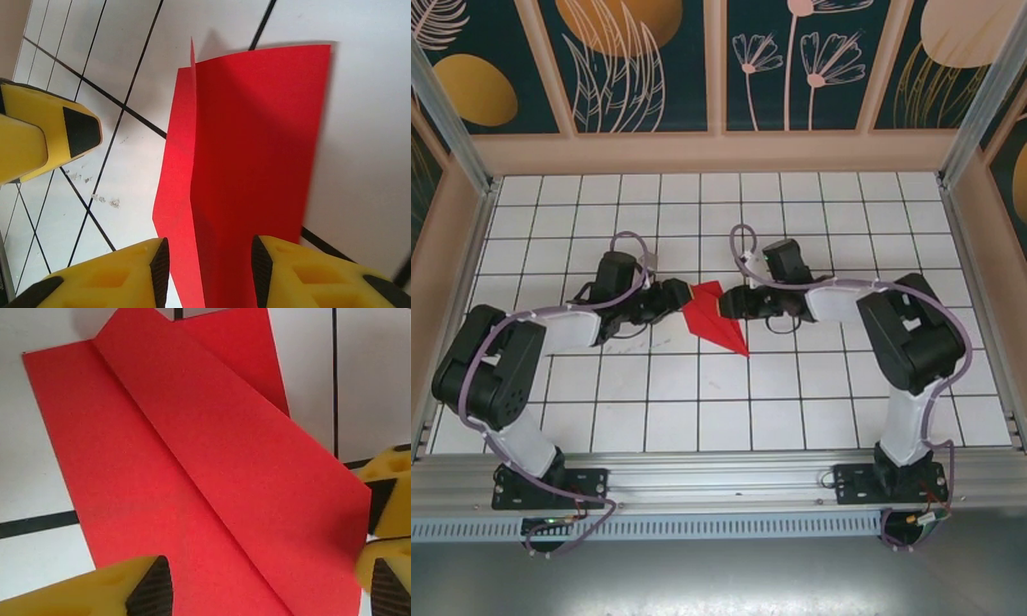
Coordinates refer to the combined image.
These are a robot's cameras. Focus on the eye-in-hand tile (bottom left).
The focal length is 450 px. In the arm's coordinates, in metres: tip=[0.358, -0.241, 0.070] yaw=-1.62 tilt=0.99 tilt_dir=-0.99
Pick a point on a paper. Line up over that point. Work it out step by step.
Paper: pixel (211, 480)
Spot straight below the gripper: (112, 537)
Gap right in the image ≈ 0.031 m
Gap up in the image ≈ 0.016 m
Image right, in the arm's axes = (cos(yaw), sin(yaw)) = (cos(-1.62), sin(-1.62)) = (-0.049, -0.999)
Image up, in the arm's axes = (-sin(yaw), cos(yaw)) = (0.999, -0.049)
Move = gap right * image right + gap up * image up = 0.031 * (-0.049, -0.999) + 0.016 * (0.999, -0.049) = (0.014, -0.032) m
New position = tip + move = (0.358, -0.241) + (0.014, -0.032) = (0.372, -0.273) m
Length of the move = sqrt(0.014^2 + (-0.032)^2) = 0.035 m
Lined up already (within 0.02 m)? 0.035 >= 0.02, so no
